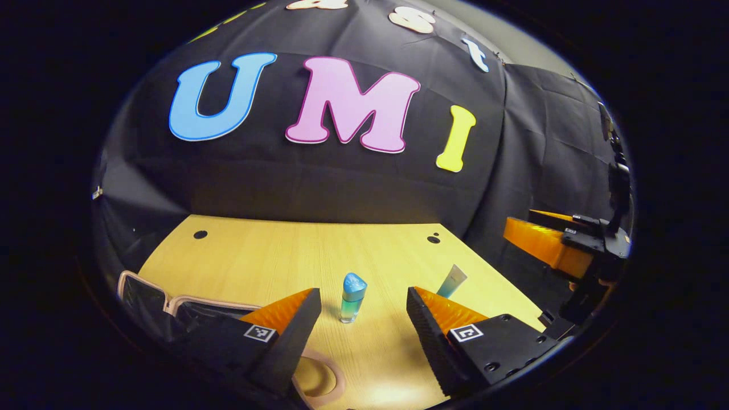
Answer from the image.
What is the depth value of the light wooden bench at pixel (296, 250)? Approximately 48.7 centimetres.
Which is the more faraway one, the spot at pixel (267, 179) or the spot at pixel (332, 286)? It's the spot at pixel (267, 179).
Which one is more distant from the lens: the spot at pixel (404, 97) or the spot at pixel (244, 100)? The more distant is the spot at pixel (404, 97).
What is the distance between the camera and the spot at pixel (338, 315)? It's 31.3 centimetres away.
what is distance of the spot at pixel (408, 168) to the camera The depth is 61.3 centimetres.
Is the spot at pixel (443, 132) less than 30 centimetres away from where the picture was taken? Yes or no? No
In the actual world, the spot at pixel (267, 179) is how far from the spot at pixel (332, 286)? Roughly 38.3 centimetres in a straight line.
